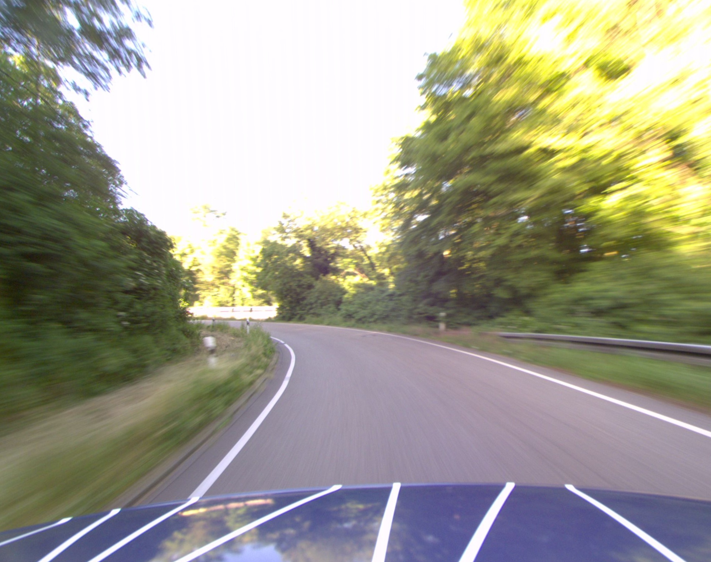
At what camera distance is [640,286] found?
22.3 ft

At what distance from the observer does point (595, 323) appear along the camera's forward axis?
27.5 ft

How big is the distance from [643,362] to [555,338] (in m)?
3.92

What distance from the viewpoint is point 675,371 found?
417 cm

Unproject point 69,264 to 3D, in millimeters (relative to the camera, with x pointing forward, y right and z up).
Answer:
(8276, -6106, 290)

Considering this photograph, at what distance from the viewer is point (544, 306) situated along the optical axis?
32.3 feet

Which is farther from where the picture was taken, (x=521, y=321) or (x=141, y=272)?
(x=141, y=272)

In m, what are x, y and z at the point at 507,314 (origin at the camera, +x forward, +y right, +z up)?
(12.70, 6.18, -1.32)

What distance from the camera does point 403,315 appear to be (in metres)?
20.6

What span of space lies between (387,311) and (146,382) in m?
13.4

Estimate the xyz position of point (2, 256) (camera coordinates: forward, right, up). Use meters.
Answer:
(7.83, -6.95, 0.42)

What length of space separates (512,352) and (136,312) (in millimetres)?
12326

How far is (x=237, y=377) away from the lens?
7.65 m

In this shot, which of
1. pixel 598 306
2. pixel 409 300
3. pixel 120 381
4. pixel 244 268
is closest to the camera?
pixel 598 306

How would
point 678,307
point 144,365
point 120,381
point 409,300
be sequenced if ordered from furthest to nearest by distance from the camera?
1. point 409,300
2. point 144,365
3. point 120,381
4. point 678,307

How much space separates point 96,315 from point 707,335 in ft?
52.7

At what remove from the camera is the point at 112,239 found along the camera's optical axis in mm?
13511

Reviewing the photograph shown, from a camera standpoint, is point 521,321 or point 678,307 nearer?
point 678,307

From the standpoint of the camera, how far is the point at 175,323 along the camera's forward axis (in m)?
17.0

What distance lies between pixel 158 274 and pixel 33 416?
877 centimetres

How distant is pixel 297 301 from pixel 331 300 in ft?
22.5

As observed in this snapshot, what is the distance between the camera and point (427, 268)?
1790 cm

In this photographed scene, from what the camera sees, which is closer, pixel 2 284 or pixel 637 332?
pixel 637 332
